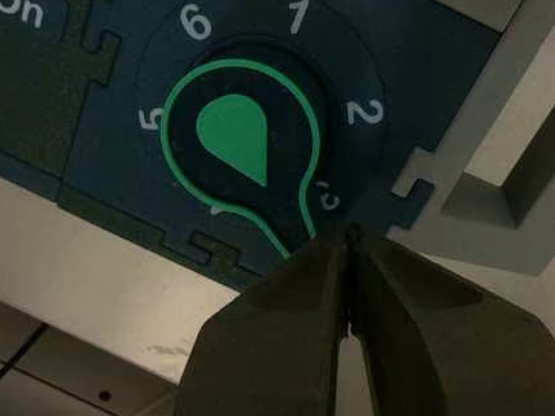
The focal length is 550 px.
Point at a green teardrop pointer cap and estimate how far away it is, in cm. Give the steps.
Position in the image: (243, 128)
Endpoints: (199, 140), (267, 140)
Span in pixels = 267 - 199 = 68 px
True span ≈ 1.7 cm
Distance = focal length × true span / span in pixels = 550 × 1.7 / 68 = 13.8 cm
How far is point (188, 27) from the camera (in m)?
0.15
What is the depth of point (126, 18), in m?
0.15
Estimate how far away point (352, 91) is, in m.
0.15
